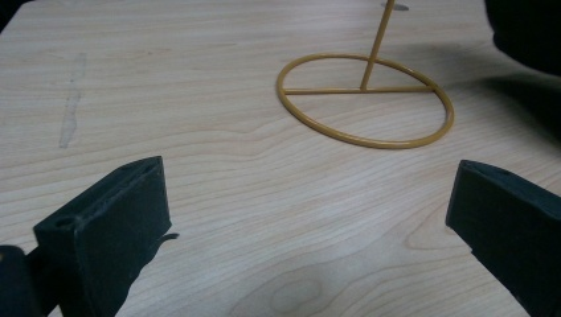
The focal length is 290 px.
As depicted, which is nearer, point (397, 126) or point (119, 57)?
point (397, 126)

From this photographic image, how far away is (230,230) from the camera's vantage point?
148mm

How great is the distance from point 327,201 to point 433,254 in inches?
2.38

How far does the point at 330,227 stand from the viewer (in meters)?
0.154

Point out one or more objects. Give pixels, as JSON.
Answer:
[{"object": "wire stand", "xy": [365, 99]}]

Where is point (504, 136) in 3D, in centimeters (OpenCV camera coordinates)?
(18.4, -1.7, 23.1)

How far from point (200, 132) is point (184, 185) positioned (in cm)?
5.1

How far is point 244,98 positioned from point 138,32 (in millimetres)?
186

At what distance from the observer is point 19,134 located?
0.623 feet

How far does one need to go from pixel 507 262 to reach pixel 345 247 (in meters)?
0.081

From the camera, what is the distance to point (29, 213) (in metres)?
0.146

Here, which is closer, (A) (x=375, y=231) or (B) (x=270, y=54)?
(A) (x=375, y=231)

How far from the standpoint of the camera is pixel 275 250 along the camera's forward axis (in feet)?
0.466

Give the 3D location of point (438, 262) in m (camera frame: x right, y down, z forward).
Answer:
(0.080, 0.053, 0.144)

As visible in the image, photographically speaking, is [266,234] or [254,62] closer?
[266,234]

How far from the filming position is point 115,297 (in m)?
0.063

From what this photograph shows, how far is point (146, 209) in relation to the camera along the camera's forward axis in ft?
0.248

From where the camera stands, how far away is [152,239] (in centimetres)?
7.9
